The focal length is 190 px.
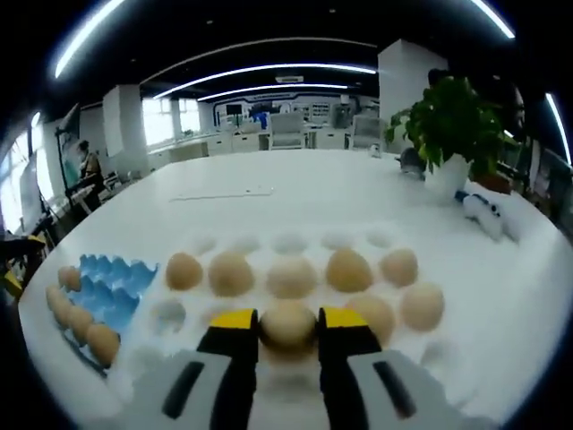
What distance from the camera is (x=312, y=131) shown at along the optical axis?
2395mm

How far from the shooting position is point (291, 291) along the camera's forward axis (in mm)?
142

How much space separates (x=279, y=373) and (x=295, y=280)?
7.4 cm

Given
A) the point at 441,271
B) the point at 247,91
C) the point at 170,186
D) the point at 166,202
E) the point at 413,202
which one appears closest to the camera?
the point at 441,271

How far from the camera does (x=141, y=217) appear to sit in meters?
0.355

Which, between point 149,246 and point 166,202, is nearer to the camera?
point 149,246

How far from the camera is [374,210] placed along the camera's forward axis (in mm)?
328

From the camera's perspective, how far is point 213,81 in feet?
14.266

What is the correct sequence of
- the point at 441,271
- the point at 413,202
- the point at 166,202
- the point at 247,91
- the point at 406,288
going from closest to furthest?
the point at 406,288 → the point at 441,271 → the point at 413,202 → the point at 166,202 → the point at 247,91

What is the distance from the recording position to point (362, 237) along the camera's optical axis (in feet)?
0.685

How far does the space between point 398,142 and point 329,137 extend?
1.066 m

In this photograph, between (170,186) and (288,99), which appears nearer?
(170,186)

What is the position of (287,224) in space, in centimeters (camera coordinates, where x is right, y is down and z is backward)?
(-0.2, 0.5, -30.0)

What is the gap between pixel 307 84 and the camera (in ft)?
16.907

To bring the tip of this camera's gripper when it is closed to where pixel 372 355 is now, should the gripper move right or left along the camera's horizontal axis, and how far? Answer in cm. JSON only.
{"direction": "right", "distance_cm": 2.0}

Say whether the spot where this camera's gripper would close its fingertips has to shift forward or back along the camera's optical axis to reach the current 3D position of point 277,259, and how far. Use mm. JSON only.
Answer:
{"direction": "forward", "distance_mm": 54}

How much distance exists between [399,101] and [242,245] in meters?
3.241

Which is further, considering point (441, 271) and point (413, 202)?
point (413, 202)

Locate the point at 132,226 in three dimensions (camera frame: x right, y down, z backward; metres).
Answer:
(-0.363, 0.011, -0.322)

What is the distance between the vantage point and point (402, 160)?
22.32 inches

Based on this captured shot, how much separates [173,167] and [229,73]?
4.657m

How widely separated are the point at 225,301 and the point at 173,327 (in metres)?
0.053

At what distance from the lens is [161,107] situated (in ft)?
13.106

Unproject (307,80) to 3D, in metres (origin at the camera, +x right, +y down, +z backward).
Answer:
(0.622, -4.800, -5.042)

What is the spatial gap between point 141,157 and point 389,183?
15.207 feet

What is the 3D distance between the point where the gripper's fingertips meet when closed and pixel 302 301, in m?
0.013

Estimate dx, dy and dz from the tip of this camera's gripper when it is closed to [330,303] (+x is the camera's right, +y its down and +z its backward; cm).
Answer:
(2.1, 0.8, -0.7)
